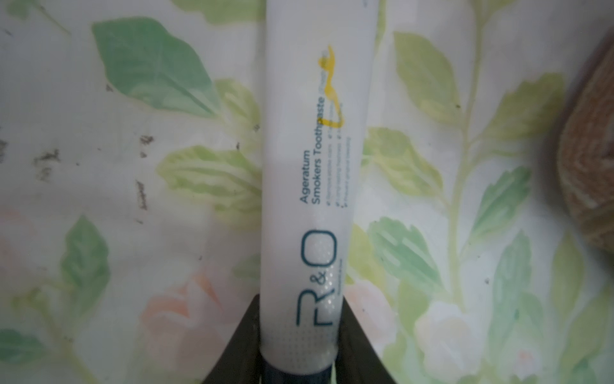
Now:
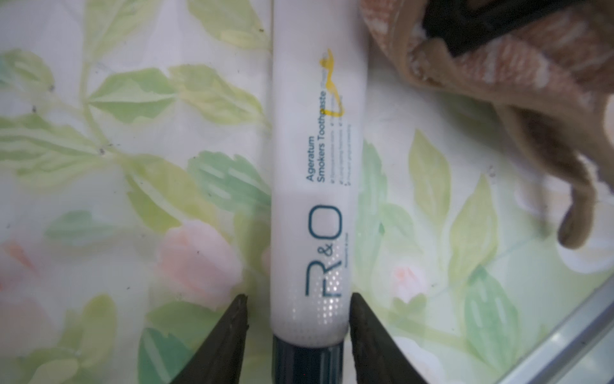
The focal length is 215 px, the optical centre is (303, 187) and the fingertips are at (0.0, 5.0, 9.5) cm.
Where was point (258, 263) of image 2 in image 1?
[411, 328]
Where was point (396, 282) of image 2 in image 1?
[517, 361]
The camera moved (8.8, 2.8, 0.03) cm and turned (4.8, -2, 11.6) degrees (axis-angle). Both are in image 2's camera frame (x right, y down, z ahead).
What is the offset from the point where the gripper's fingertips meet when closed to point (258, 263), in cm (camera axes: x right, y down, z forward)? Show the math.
In image 1: (411, 328)
Lens distortion: small
With the camera's turn undone = (411, 328) rotated by (-4.8, 2, -11.6) degrees = (458, 331)
Disparity in x = 458 - 258 = 200 px
Pixels from centre = 458 - 303 = 155 px
Depth = (focal length * move right - pixels from centre * move ahead) / disparity = (215 * 8.8 - 155 * 0.03) / 200 = (1892 - 4.65) / 200 = 1887.35 / 200 = 9.4 cm
Right of the camera ≈ -2.0 cm
Down from the camera ≈ 3.1 cm
From the fingertips = (right, down, depth) - fingertips = (-2.0, 3.1, 9.4) - (0.0, 5.0, 9.5) = (-2.0, -1.9, -0.1) cm
If I closed now, would that point be between the fingertips? maybe
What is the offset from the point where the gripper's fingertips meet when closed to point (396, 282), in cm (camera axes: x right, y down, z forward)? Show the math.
In image 1: (517, 361)
Lens distortion: small
With the camera's turn undone = (517, 361) rotated by (-4.8, 2, -11.6) degrees = (585, 347)
Disparity in x = 585 - 396 = 189 px
Pixels from centre = 585 - 303 = 282 px
Depth = (focal length * move right - pixels from centre * move ahead) / disparity = (215 * 8.8 - 282 * 0.03) / 189 = (1892 - 8.46) / 189 = 1883.54 / 189 = 10.0 cm
Right of the camera ≈ 4.3 cm
Down from the camera ≈ 4.1 cm
From the fingertips = (right, down, depth) - fingertips = (4.3, 4.1, 10.0) - (0.0, 5.0, 9.5) = (4.3, -0.9, 0.5) cm
If I closed now, would that point be between the fingertips? maybe
